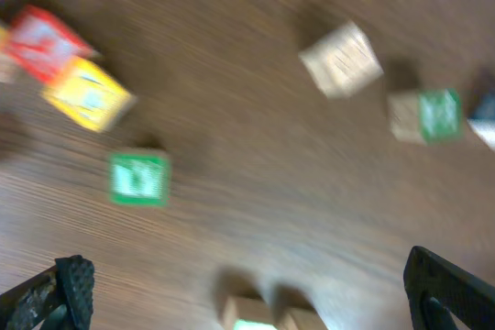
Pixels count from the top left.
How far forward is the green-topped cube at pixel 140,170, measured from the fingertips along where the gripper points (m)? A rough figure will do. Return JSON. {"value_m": 0.09}
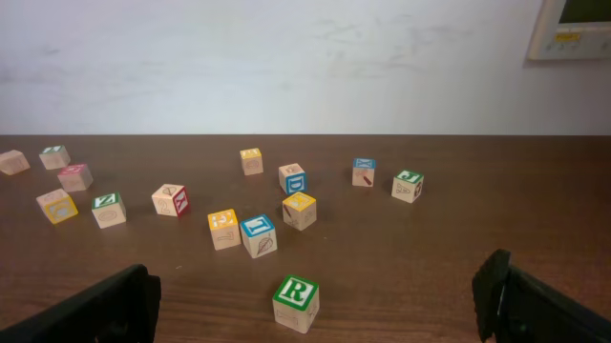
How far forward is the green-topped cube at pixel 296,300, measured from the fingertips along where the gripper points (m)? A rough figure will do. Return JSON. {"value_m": 0.11}
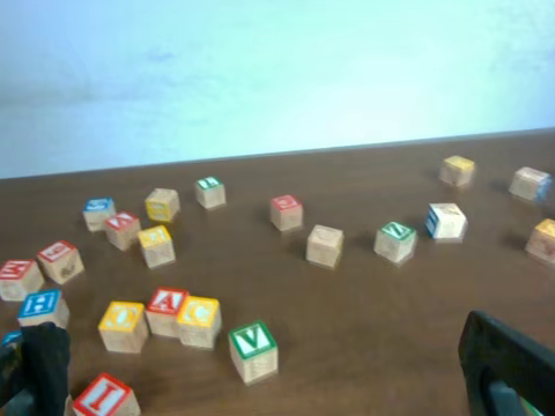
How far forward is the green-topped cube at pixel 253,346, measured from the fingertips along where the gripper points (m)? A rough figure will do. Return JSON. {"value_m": 0.14}
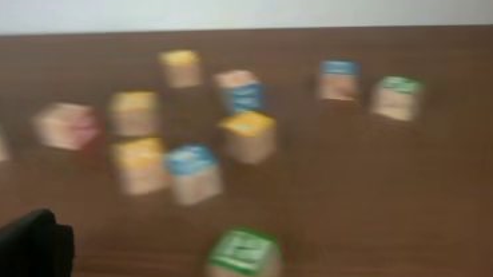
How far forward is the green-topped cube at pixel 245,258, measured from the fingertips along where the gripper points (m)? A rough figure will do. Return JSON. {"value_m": 0.11}
